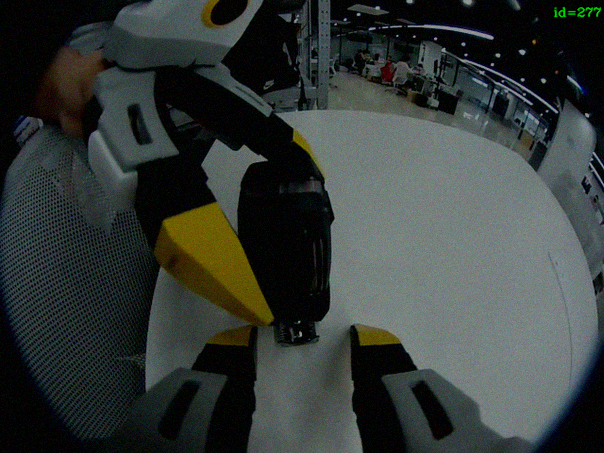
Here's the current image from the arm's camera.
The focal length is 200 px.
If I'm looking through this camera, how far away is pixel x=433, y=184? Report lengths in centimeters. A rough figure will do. roughly 23 cm
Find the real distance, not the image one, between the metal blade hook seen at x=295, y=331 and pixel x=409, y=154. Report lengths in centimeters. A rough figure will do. roughly 30 cm
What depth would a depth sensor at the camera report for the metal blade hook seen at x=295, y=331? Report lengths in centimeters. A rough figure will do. roughly 11 cm
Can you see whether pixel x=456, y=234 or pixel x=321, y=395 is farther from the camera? pixel x=456, y=234
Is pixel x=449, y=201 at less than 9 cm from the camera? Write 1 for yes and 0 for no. 0
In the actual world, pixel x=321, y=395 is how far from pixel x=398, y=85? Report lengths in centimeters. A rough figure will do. roughly 496 cm
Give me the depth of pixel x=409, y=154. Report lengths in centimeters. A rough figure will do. roughly 27 cm
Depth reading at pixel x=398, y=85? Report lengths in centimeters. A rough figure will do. roughly 313 cm
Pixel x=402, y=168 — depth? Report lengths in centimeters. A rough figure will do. roughly 24 cm
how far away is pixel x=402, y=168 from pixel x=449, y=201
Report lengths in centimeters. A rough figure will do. roughly 8 cm
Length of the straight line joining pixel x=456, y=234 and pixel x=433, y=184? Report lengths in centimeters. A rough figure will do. roughly 9 cm
